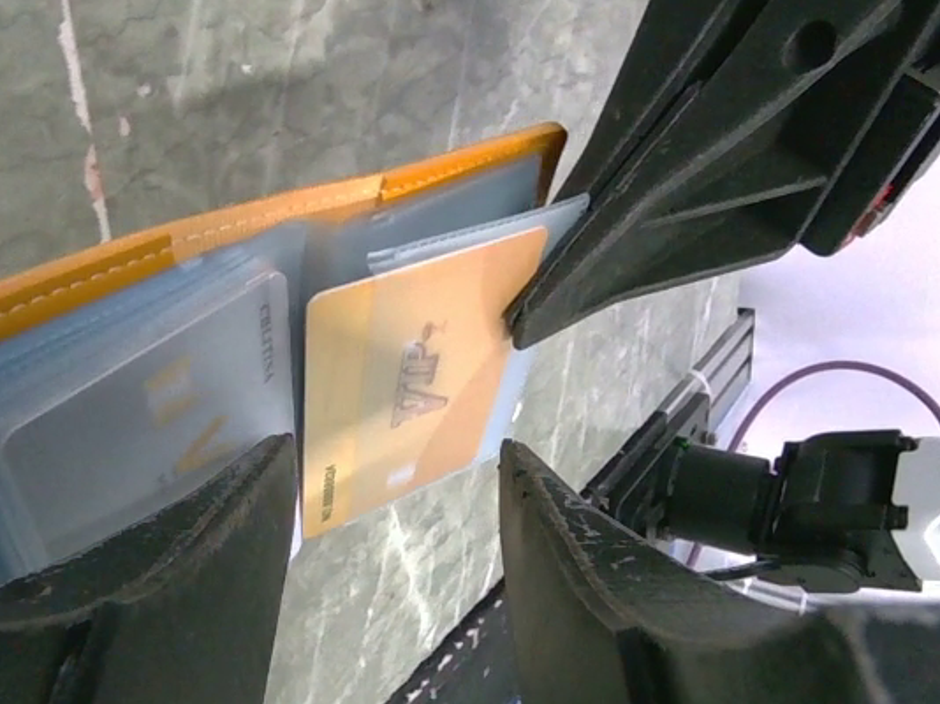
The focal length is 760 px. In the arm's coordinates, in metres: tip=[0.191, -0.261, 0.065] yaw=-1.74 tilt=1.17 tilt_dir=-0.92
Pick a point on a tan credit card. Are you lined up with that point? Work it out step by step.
Tan credit card: at (405, 331)
Spot straight below the gripper: (320, 439)
Error right in the picture ≈ 0.008 m
Error up in the picture ≈ 0.023 m
Picture right, in the arm's axes = (cos(yaw), sin(yaw)) = (cos(-1.74), sin(-1.74)) = (-0.168, -0.986)
Picture up, in the arm's axes = (-sin(yaw), cos(yaw)) = (0.986, -0.168)
Move = error right × picture right + error up × picture up = 0.008 × (-0.168, -0.986) + 0.023 × (0.986, -0.168) = (0.021, -0.012) m
New position = tip + move = (0.191, -0.261) + (0.021, -0.012) = (0.212, -0.273) m
Length of the move = √(0.021² + (-0.012)²) = 0.024 m
Lined up (within 0.02 m)? 0.024 ≥ 0.02, so no
